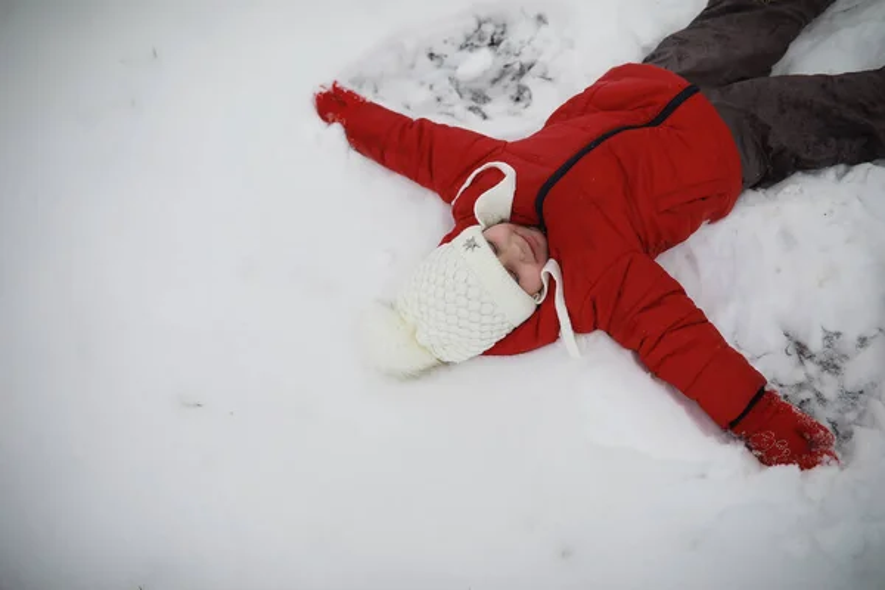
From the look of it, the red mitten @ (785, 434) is 1.01 m from the camera.
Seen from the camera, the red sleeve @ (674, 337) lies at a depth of 1.06 m.
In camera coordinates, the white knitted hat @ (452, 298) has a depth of 1.02 m.
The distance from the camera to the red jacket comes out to 1.13 m.
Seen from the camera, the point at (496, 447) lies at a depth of 1.11 m.
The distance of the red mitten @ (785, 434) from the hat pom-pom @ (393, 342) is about 0.61 m.
